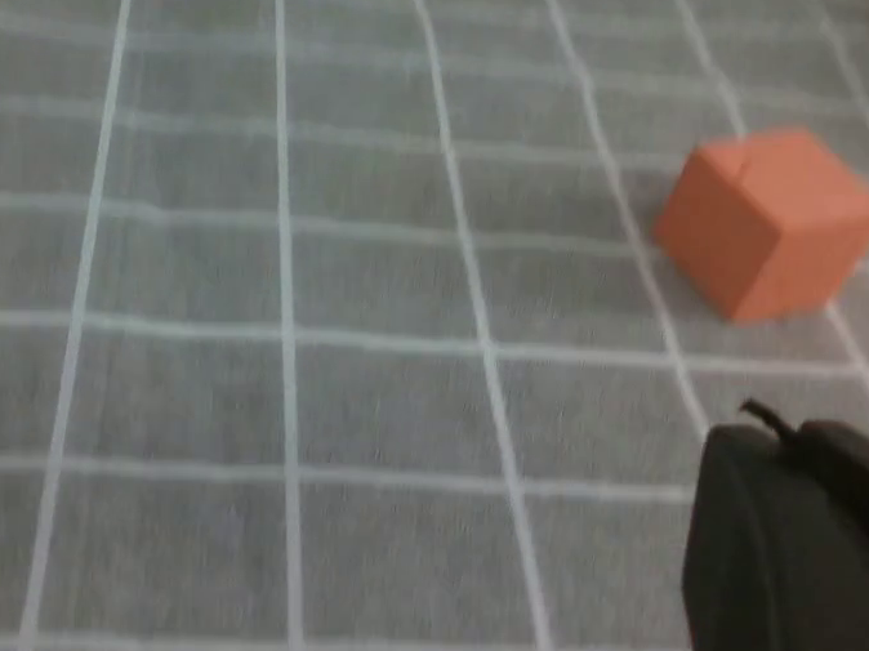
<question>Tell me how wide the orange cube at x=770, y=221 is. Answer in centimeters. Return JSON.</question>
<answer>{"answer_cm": 5.3}</answer>
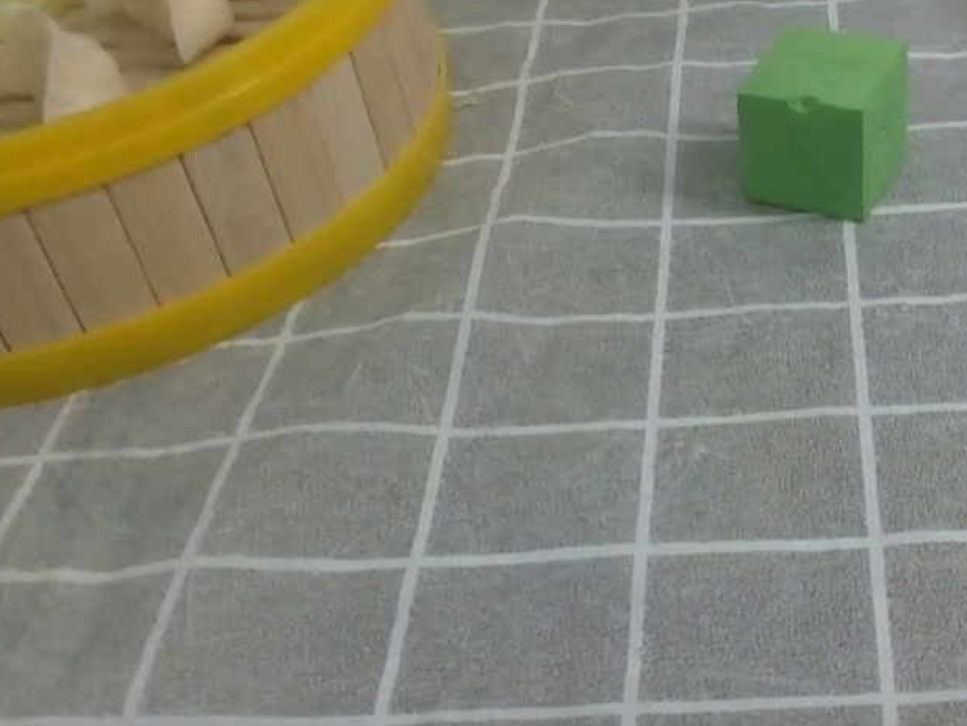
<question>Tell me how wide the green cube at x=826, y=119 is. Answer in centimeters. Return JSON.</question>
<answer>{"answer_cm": 4.6}</answer>
